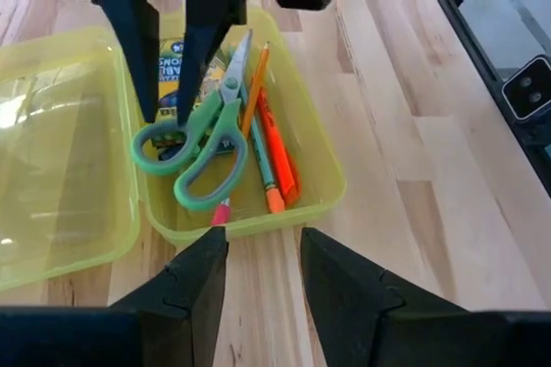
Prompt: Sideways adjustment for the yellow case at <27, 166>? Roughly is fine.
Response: left 17 centimeters

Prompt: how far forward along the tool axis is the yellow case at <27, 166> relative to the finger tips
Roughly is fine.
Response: 15 centimeters

